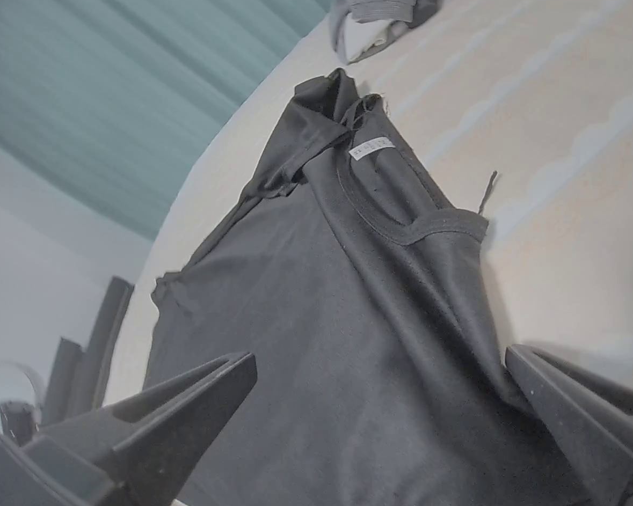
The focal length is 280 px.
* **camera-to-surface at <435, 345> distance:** 111 mm
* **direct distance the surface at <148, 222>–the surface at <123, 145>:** 790 mm
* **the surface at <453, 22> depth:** 207 mm
